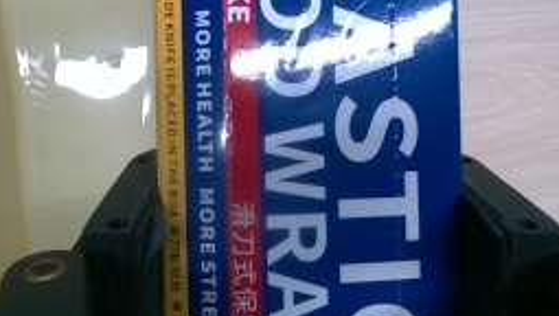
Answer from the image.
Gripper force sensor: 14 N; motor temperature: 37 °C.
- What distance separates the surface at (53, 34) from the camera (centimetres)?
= 31.4
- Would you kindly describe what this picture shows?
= A blue box of plastic food wrap with red and yellow stripes and white lettering sits between the black fingers of a gripper, with a pale cream shiny surface on the left and a light wood-like surface on the right.
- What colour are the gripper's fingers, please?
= Black.
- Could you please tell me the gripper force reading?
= 14 N.
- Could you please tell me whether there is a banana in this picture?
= No, there is no banana in this picture.
